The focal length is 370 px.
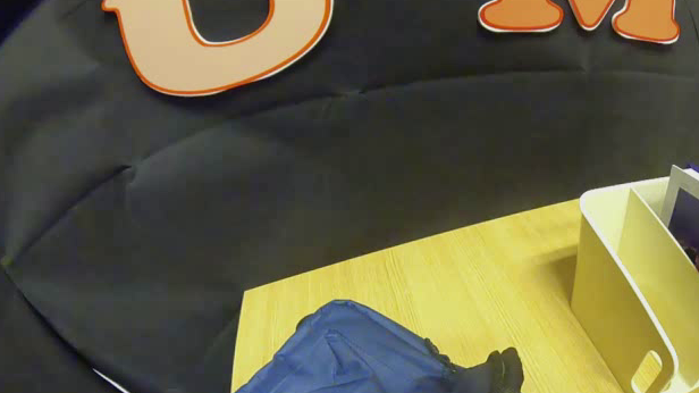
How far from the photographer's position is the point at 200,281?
62.1 cm

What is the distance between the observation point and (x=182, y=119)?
47.1cm

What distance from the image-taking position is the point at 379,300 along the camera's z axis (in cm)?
55.4

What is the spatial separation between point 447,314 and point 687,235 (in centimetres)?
35.7

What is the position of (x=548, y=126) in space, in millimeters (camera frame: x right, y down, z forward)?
(311, -148, 527)

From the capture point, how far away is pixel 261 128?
500mm

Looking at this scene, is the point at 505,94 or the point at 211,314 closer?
the point at 505,94

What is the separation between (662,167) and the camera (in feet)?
1.922

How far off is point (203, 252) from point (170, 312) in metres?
0.145

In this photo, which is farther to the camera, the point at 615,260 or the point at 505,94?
the point at 505,94

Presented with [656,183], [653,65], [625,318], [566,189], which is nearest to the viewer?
[625,318]

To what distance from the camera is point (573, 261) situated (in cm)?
49.2

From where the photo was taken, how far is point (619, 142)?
54.8 centimetres

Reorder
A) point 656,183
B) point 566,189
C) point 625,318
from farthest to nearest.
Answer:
point 566,189, point 656,183, point 625,318

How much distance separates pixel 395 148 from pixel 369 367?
0.348 metres

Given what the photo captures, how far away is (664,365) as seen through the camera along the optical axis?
193 millimetres

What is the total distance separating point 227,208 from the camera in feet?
1.849

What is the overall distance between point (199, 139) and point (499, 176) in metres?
0.484

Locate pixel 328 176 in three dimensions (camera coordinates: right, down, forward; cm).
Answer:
(-3.3, -3.5, 55.7)

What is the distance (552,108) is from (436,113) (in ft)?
0.634

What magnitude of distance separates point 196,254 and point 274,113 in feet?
0.994

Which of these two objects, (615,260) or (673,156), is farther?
(673,156)

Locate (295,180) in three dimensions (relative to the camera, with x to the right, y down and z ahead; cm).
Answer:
(-8.3, -3.1, 55.5)
